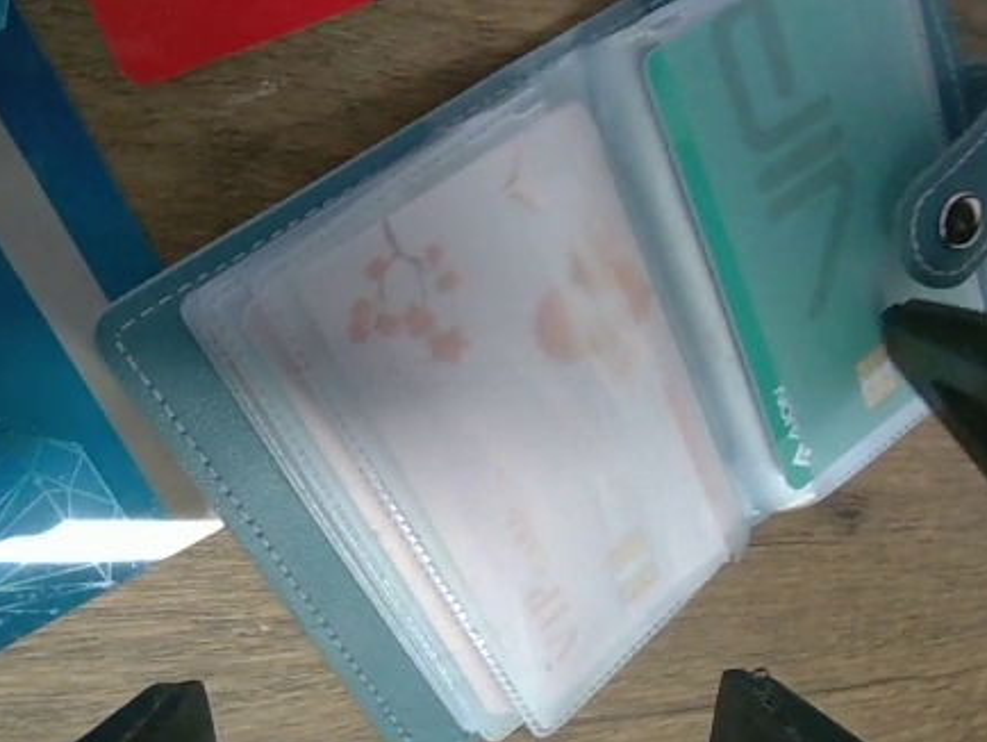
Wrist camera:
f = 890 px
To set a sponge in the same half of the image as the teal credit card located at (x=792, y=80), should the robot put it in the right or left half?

right

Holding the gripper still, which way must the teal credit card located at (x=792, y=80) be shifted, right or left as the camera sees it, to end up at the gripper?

left

